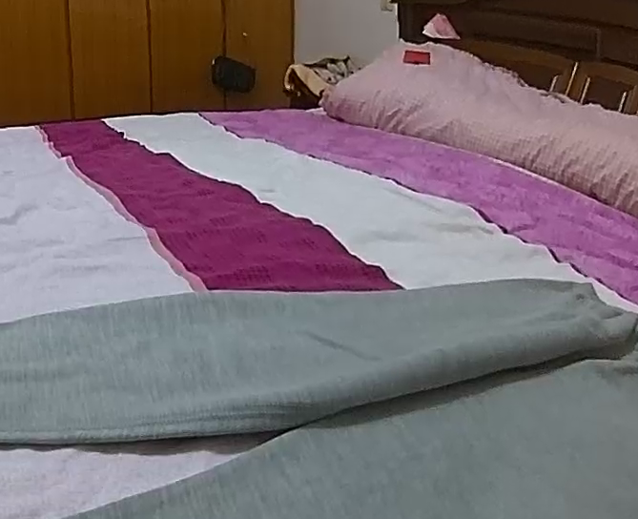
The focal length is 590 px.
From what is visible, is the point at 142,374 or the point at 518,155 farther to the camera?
the point at 518,155

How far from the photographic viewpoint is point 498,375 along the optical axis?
1.291 ft

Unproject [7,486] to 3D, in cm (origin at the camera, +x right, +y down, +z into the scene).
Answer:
(-14.6, 10.7, 23.4)

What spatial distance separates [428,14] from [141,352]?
2.23 metres

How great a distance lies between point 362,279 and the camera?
0.56 m

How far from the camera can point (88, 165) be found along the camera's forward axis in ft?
3.04

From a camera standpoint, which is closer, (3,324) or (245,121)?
(3,324)

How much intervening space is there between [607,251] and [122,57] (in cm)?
257.3

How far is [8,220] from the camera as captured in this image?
0.60 metres

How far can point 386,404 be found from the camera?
343 mm

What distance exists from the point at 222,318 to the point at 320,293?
0.318 feet

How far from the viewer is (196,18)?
2.88 meters

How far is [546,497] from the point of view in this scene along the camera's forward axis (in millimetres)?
285

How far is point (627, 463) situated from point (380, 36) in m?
2.56

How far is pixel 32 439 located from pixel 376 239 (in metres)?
0.47

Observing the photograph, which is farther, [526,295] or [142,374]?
[526,295]

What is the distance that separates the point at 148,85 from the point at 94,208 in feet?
7.87

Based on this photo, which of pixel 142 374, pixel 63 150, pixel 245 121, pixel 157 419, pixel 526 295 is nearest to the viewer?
pixel 157 419

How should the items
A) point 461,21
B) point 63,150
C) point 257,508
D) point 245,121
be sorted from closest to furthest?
point 257,508 < point 63,150 < point 245,121 < point 461,21

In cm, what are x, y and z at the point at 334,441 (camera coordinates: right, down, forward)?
(1.0, 9.6, 30.5)

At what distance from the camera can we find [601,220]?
3.150 ft

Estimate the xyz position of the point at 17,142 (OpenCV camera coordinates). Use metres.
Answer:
(-0.642, -0.282, 1.157)

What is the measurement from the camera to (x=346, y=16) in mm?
2793
